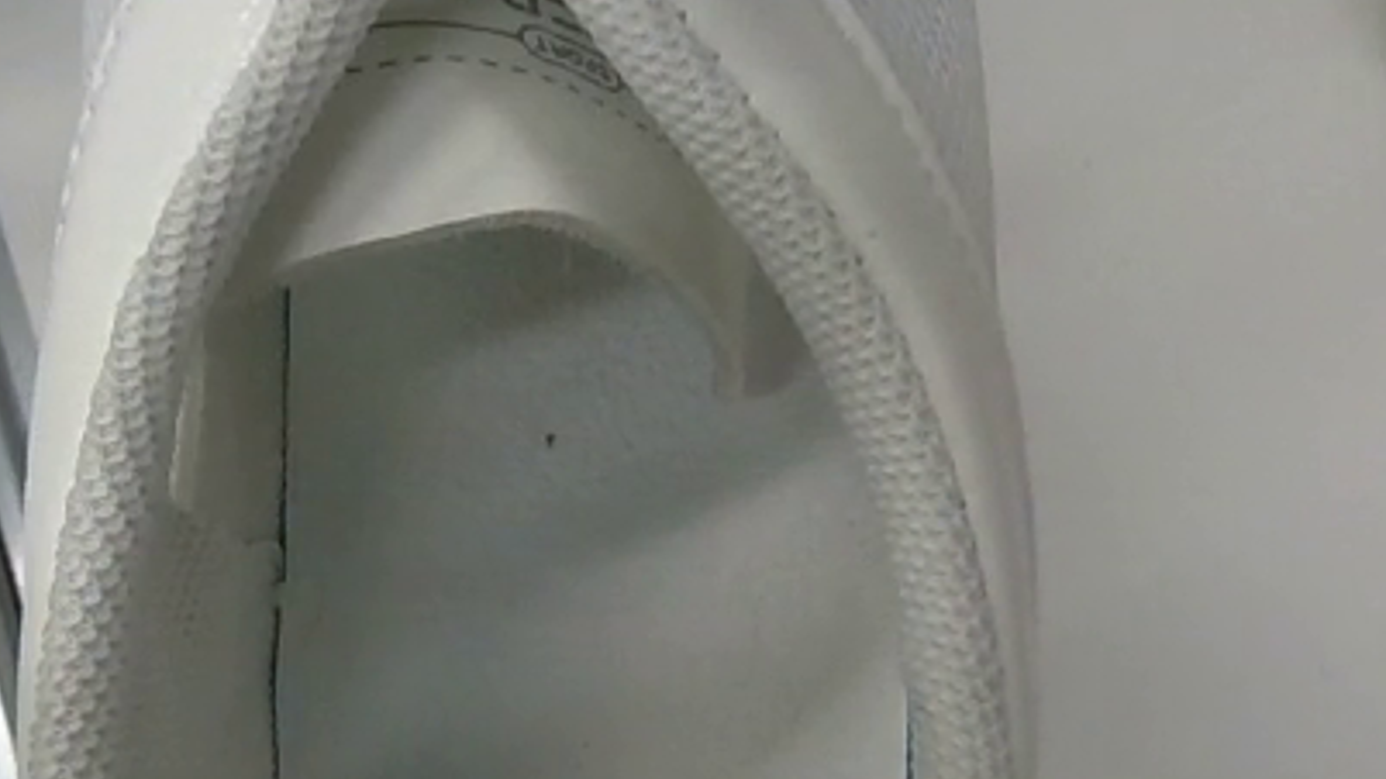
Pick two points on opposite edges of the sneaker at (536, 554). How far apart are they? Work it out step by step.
Real span: about 6.4 cm
Opposite edges: (29, 554), (1029, 554)
Span in the image = 1029 - 29 = 1000 px
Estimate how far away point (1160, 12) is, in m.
0.40
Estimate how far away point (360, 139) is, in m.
0.09
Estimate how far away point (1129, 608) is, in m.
0.35
